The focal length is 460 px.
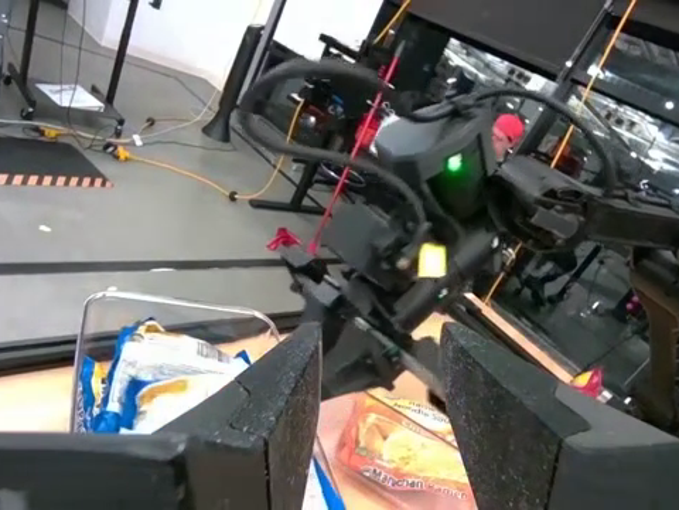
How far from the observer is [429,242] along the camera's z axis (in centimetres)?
30.7

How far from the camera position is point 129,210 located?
2.280 metres

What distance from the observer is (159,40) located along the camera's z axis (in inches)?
158.76

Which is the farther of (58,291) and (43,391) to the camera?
(58,291)

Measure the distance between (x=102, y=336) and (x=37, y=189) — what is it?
2.126 m

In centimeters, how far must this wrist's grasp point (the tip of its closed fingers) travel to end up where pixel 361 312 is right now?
21.2

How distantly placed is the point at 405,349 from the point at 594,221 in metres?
0.182

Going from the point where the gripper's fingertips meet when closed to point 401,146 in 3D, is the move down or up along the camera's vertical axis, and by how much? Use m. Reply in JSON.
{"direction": "up", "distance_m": 0.093}

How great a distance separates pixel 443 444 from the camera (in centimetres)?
43.5

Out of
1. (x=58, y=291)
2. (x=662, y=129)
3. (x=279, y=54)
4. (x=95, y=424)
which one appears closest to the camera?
(x=95, y=424)

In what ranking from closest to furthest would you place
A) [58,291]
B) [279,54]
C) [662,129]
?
1. [58,291]
2. [662,129]
3. [279,54]

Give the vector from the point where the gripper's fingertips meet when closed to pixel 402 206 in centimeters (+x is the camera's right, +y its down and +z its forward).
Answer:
(3.2, -5.2, 19.6)

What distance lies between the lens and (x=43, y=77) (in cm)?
291.3

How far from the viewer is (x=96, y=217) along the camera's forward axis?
2.109 m

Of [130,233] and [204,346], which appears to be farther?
[130,233]

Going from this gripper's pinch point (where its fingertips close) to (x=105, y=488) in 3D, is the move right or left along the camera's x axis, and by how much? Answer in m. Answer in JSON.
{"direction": "left", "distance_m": 0.028}

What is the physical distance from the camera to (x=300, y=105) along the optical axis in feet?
8.674

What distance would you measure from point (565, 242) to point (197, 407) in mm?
340

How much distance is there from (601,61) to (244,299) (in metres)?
2.769

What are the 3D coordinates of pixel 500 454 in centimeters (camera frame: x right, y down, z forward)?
(2.6, 3.2, 7.3)

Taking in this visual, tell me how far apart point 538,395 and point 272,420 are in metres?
0.039

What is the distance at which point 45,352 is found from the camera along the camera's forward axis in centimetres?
37.9

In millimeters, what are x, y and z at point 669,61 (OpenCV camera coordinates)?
(2075, -1214, 2872)

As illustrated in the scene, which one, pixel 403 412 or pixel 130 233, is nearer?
pixel 403 412

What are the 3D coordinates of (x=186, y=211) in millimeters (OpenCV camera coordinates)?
(-851, -238, 2529)

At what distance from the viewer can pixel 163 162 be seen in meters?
2.925

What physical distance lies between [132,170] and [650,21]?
3215 mm
